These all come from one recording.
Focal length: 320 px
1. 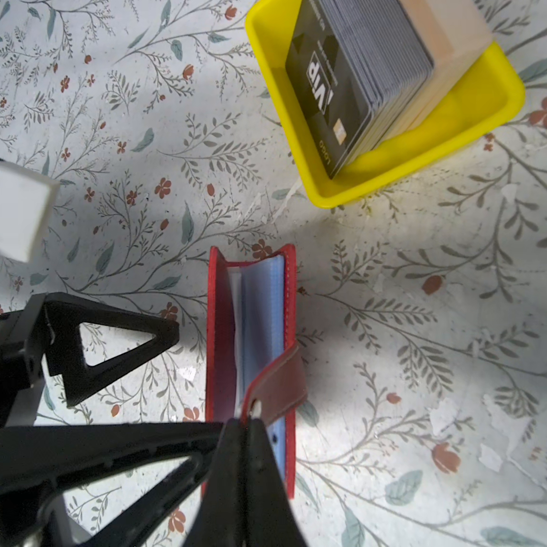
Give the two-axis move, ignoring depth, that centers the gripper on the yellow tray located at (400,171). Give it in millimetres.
Slide 68 mm to the right and 54 mm up.
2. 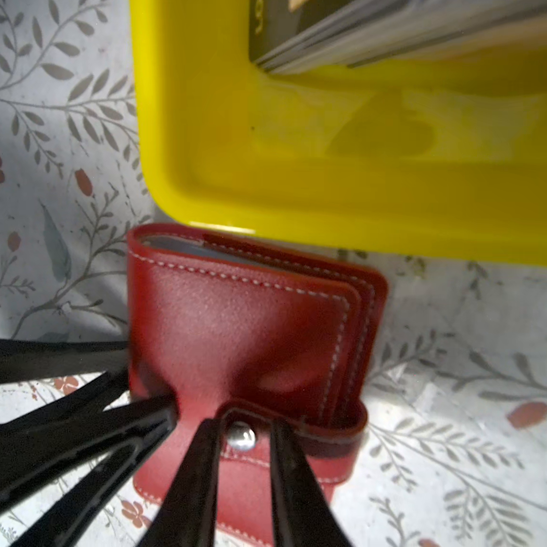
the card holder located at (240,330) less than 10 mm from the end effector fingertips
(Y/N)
N.
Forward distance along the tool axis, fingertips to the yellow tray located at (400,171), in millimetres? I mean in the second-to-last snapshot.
Looks like 85 mm.
